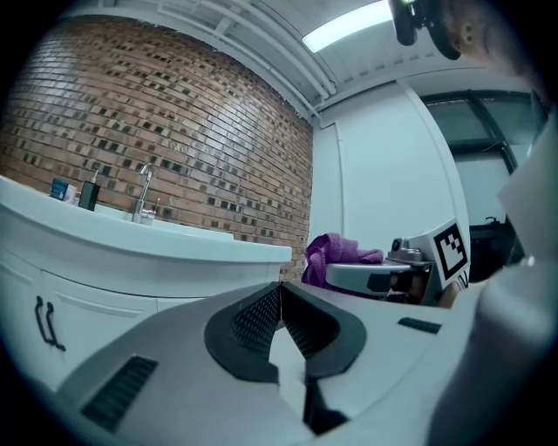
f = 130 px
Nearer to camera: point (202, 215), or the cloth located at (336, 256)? cloth located at (336, 256)
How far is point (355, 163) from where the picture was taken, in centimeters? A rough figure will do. 115
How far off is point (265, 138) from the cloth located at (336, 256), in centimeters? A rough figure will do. 115
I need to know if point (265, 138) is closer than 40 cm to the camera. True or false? false
